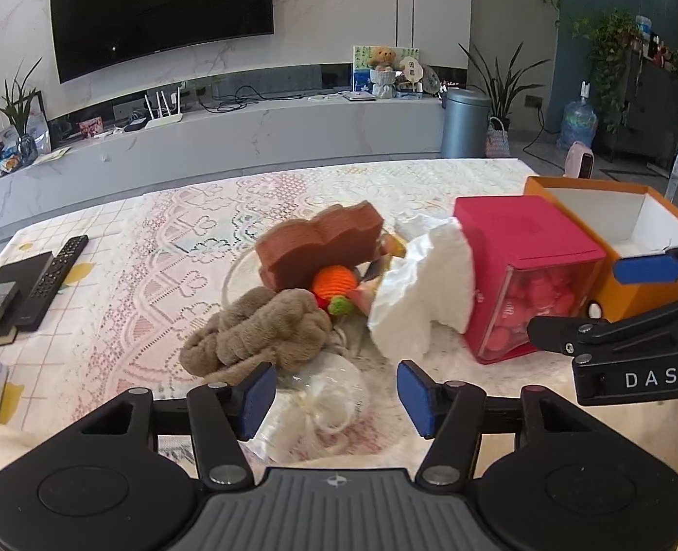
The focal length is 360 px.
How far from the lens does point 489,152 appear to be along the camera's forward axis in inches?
72.53

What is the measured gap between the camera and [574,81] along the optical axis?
199.0 cm

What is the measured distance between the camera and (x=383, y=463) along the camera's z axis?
0.816ft

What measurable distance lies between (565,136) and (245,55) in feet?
7.269

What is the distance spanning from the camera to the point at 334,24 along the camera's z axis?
1603 millimetres

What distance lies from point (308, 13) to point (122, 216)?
5.280ft

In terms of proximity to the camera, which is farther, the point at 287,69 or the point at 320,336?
the point at 287,69

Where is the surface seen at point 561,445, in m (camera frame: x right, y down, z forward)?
(0.047, 0.036, 0.060)

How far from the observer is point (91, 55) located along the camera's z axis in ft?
4.199

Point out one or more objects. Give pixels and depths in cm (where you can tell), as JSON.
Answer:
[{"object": "lace cloth", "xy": [149, 229]}, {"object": "orange knitted toy", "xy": [335, 284], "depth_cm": 32.4}, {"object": "tan plush", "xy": [261, 330], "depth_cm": 24.1}, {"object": "brown wavy sponge", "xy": [317, 244], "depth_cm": 30.9}]

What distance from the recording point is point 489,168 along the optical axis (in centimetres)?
71.9

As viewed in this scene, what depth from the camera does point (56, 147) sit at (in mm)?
1539

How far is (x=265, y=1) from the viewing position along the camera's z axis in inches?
54.49

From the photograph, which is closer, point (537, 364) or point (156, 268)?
point (537, 364)

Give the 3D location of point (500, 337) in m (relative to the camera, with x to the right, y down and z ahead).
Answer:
(0.149, 0.057, 0.309)

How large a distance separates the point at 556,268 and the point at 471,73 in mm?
2156

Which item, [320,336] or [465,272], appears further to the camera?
[465,272]

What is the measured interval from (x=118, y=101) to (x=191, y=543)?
7.144 feet
